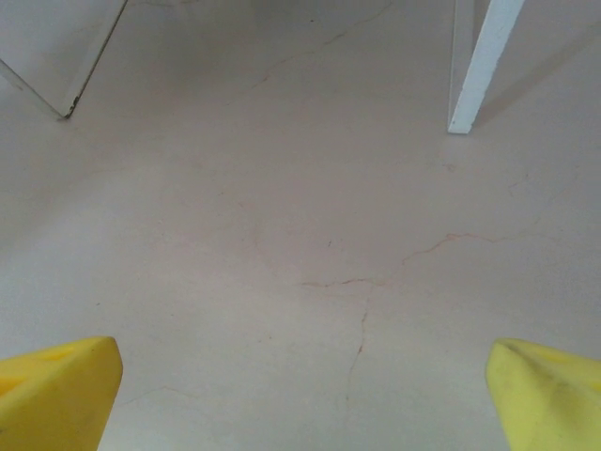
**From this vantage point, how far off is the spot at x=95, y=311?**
Approximately 213 mm.

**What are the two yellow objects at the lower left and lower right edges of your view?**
Your gripper's fingers.

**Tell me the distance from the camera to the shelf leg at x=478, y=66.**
The camera is 168 mm from the shelf leg at x=478, y=66.

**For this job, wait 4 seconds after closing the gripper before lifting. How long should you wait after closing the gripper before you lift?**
4 seconds.

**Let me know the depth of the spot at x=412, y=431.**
Somewhere near 165 mm.

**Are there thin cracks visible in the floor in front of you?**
Yes, several thin reddish cracks run across the floor.

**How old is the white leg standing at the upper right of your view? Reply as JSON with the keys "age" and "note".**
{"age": null, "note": "The photo can't show how old the white leg is."}

